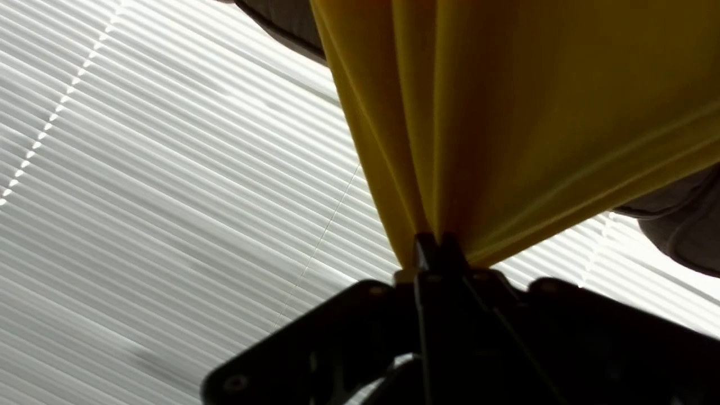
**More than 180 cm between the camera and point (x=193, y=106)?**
no

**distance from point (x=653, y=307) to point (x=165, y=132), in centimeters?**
100.1 cm

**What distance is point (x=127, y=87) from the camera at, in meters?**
0.805 m

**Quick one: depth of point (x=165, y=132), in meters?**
0.804 m

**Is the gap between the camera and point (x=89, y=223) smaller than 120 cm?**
yes

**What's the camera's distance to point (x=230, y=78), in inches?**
32.0 in

